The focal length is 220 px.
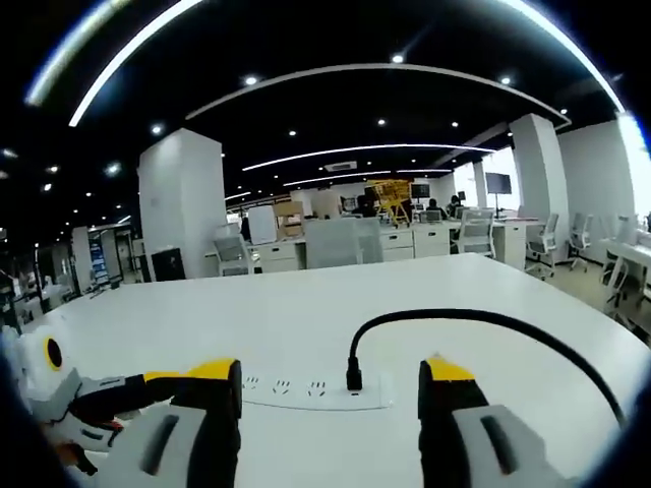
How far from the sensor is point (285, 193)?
513.2 cm

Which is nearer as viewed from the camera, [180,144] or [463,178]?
[180,144]

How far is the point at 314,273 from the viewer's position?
74.0cm

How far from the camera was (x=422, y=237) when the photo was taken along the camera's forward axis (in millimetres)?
1958

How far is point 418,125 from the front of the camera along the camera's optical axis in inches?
140.13

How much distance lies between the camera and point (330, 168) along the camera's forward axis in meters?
4.95

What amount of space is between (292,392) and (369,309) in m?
0.24

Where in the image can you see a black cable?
(479, 315)

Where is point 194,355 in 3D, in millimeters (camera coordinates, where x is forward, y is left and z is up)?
(280, 221, -160)

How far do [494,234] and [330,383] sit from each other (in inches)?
106.52

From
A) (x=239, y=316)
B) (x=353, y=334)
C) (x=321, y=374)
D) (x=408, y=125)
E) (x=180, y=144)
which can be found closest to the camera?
(x=321, y=374)

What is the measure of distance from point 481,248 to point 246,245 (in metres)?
2.56

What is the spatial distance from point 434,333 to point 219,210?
3321mm

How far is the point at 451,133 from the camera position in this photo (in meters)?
3.74

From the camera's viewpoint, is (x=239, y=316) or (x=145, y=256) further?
(x=145, y=256)

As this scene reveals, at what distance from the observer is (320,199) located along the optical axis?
2.98 m

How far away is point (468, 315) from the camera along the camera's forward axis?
0.09 m

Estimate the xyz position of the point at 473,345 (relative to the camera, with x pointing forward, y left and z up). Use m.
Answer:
(0.227, -0.198, -0.118)
